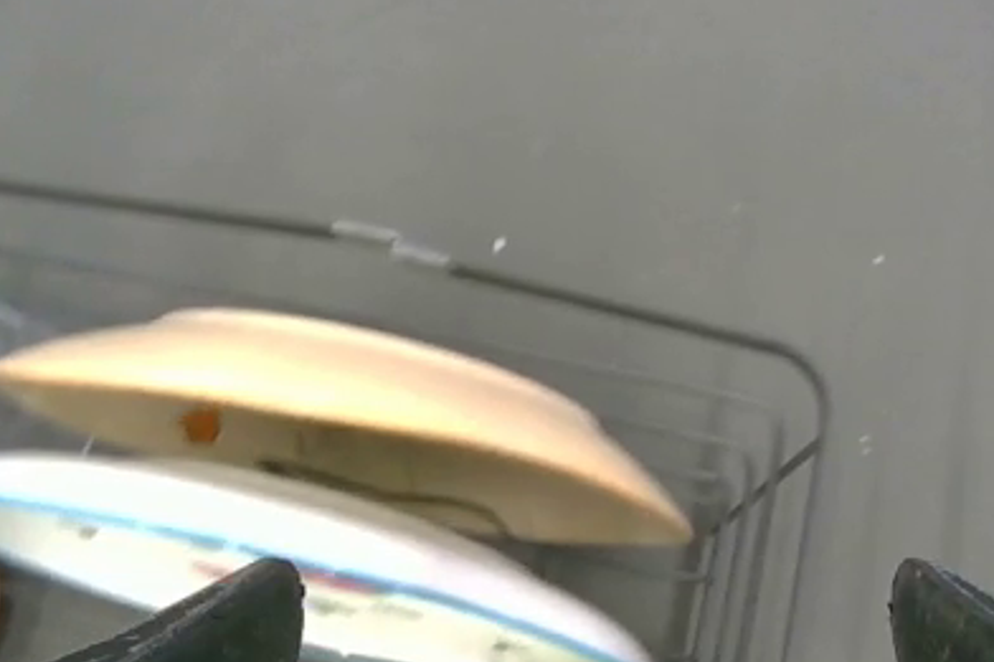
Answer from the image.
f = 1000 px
Would the fingers be to the left of the pale orange-tan plate at pixel (249, 376) in this picture? -> No.
If the pale orange-tan plate at pixel (249, 376) were pushed to the dish rack at pixel (716, 409), would it move closer to the viewer or farther from the viewer? -> Farther.
Which horizontal direction, as seen in the wrist camera image, should the white plate at pixel (480, 604) be moved so it's aligned with the gripper? -> Right.
Within the camera frame, is the pale orange-tan plate at pixel (249, 376) situated up or down from the white plate at pixel (480, 604)? -> Up.
Is the dish rack at pixel (716, 409) left or right of the fingertips from this viewpoint? -> Right.
In this wrist-camera image, is the dish rack at pixel (716, 409) closer to the camera than the white plate at pixel (480, 604) or farther from it? -> Farther.
Which vertical direction in the image is the white plate at pixel (480, 604) from the dish rack at pixel (716, 409)? Answer up or down. -> Down.
